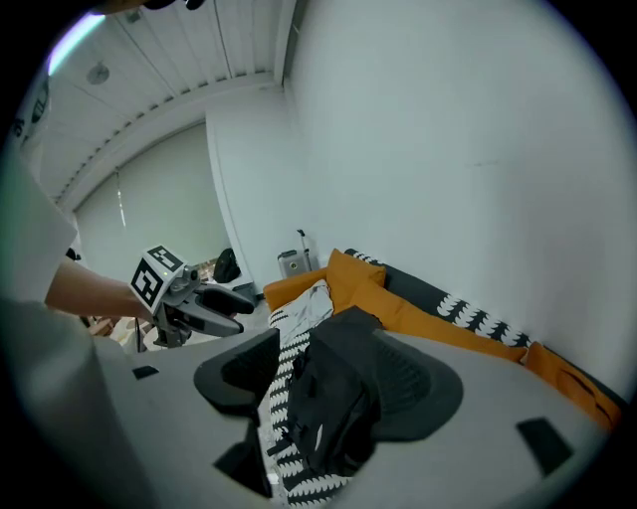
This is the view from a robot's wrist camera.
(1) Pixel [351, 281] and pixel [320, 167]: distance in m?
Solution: 1.06m
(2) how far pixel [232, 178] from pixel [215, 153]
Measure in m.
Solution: 0.45m
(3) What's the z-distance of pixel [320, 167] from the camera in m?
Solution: 1.22m
